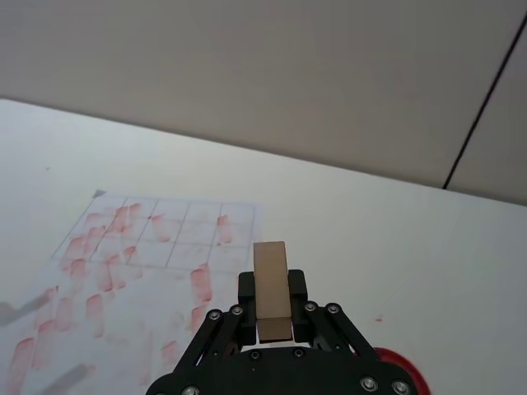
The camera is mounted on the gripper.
Not the length, the width: how wide is the stamp located at column 271, row 288?
0.7 in
What's the span of the stamp located at column 271, row 288 along its longest direction?
2.0 in
How far away from the viewer does the stamp located at column 271, row 288 sit?
6.4 in
